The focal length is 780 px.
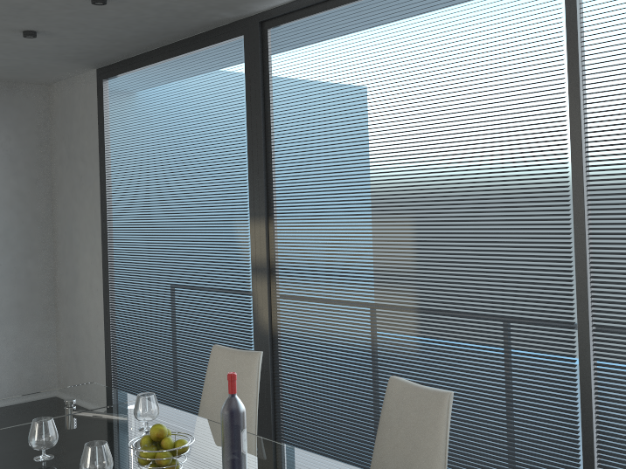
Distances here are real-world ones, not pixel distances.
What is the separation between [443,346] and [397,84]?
1253 mm

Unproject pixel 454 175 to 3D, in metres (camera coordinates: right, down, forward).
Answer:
(0.63, -0.27, 3.46)

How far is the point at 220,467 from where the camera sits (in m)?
2.52

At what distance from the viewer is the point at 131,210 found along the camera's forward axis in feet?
18.6

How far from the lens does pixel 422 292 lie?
3633 mm

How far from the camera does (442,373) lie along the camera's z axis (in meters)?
3.60

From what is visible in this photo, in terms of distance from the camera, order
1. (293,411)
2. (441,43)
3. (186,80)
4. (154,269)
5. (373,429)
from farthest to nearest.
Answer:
(154,269), (186,80), (293,411), (373,429), (441,43)

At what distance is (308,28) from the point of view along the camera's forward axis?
13.7ft

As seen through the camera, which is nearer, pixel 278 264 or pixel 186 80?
pixel 278 264

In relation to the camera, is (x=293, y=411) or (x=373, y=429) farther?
(x=293, y=411)

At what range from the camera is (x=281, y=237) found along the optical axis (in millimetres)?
4414

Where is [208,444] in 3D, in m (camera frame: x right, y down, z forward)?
(-0.37, 0.74, 2.76)

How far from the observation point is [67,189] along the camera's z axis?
253 inches

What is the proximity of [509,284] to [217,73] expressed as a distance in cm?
239

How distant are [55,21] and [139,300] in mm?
2099

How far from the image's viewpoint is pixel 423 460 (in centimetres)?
249

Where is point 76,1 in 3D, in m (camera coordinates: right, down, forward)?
(-1.26, -1.24, 4.04)

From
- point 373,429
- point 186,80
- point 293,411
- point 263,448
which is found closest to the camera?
point 263,448

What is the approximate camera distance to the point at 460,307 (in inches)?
137

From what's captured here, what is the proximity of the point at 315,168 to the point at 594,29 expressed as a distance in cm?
169

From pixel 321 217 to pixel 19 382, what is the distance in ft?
12.0

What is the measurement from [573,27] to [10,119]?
194 inches

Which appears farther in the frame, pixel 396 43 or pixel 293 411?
pixel 293 411
